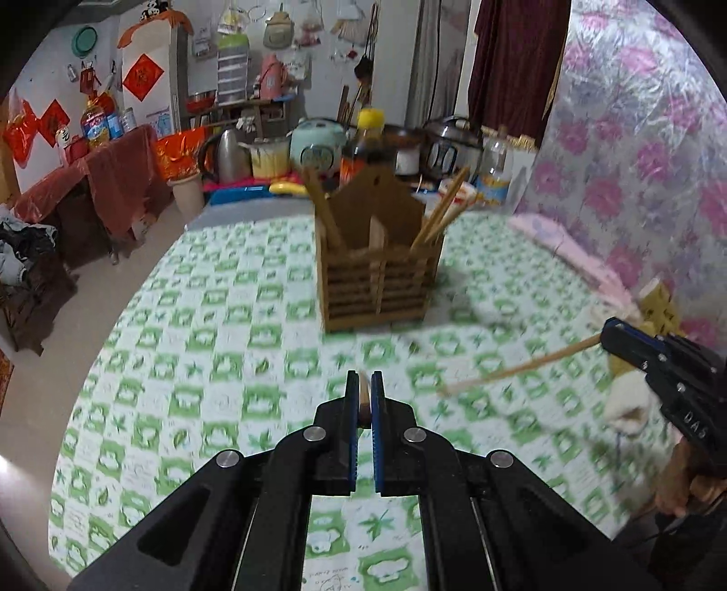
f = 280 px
1. Which has the larger depth value, the slatted wooden utensil holder at (377, 282) or the pale green cooker at (318, 145)?
The pale green cooker
2. Which has the larger depth value, the dark sauce bottle at (368, 141) or the kettle at (227, 154)?
The kettle
3. Which has the larger depth value, the spot at (308, 383) or the spot at (200, 227)?
The spot at (200, 227)
4. Which has the larger depth value, the spot at (198, 410) or the spot at (271, 318)?
The spot at (271, 318)
